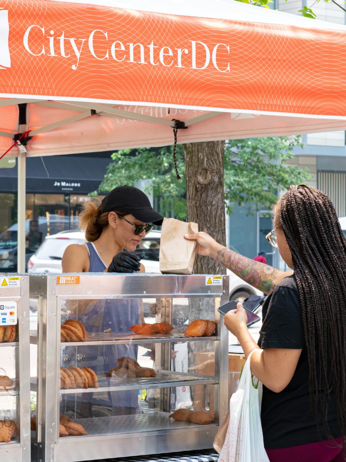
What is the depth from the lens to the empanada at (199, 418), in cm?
388.5
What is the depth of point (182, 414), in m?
3.896
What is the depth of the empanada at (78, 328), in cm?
359.2
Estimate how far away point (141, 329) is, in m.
3.777
